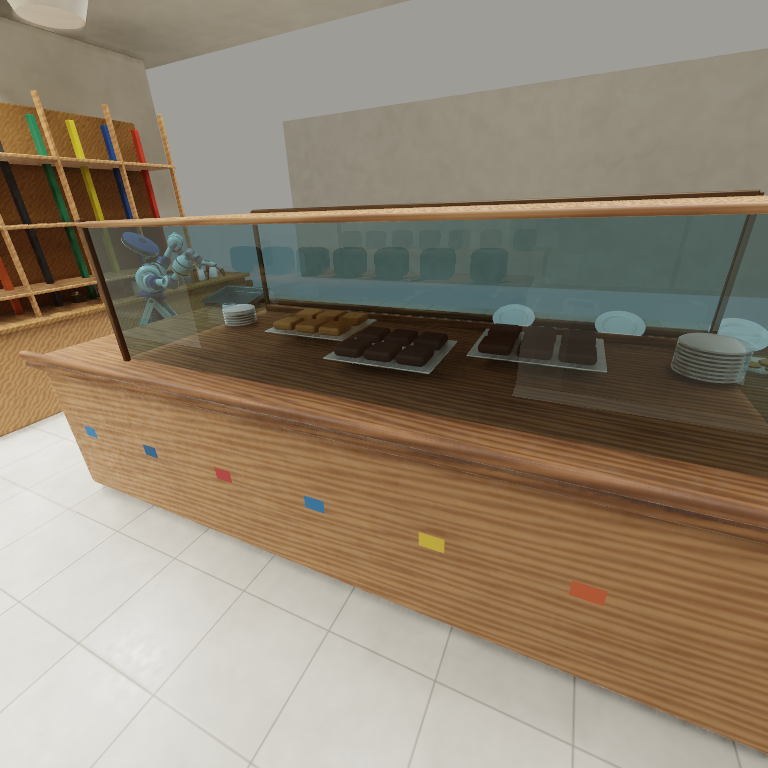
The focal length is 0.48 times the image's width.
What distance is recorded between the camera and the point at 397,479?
146.5 cm

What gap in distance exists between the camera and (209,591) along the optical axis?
1953 mm

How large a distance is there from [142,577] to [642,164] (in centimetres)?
888.9

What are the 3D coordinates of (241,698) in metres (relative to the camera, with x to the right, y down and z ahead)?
(-0.556, 1.228, 1.520)

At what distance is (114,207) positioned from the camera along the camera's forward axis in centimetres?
449.6

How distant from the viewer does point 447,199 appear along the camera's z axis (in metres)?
8.338

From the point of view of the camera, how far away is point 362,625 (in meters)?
1.767

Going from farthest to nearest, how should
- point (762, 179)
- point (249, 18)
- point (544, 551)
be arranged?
1. point (762, 179)
2. point (249, 18)
3. point (544, 551)

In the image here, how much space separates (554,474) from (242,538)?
1.717m

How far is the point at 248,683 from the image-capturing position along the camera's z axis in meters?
1.567

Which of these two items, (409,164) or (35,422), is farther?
(409,164)

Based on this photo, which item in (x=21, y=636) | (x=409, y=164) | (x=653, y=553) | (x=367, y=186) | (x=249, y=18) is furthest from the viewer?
(x=367, y=186)

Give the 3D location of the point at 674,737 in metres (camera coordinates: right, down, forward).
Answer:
(1.017, 1.238, 1.363)

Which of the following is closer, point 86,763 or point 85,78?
point 86,763

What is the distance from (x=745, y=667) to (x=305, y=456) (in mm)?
1585

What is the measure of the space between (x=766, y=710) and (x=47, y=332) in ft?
16.792

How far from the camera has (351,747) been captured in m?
1.370

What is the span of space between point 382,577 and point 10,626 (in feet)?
5.793

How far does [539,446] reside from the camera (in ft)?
4.254

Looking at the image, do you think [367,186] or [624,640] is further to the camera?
[367,186]

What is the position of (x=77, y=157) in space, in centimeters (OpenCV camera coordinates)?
(-312.9, -231.2, 397.4)

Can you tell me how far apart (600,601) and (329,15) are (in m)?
5.675

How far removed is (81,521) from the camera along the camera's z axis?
243.4 centimetres
